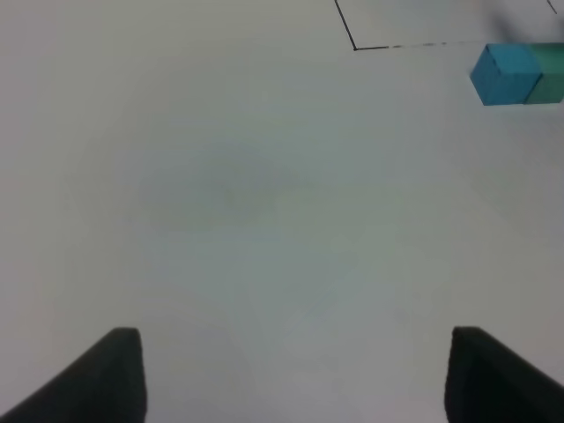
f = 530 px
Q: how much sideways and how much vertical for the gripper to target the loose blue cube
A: Just 177 millimetres to the right and 9 millimetres up.
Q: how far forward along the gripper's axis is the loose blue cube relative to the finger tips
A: 345 millimetres forward.
